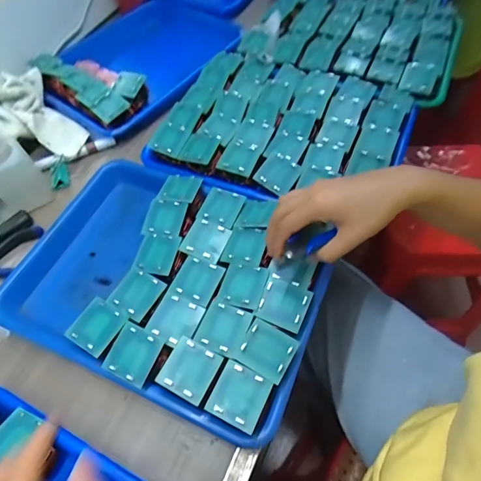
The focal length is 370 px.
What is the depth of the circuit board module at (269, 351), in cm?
33.5
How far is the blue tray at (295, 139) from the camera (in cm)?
51.9
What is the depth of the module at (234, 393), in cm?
31.7
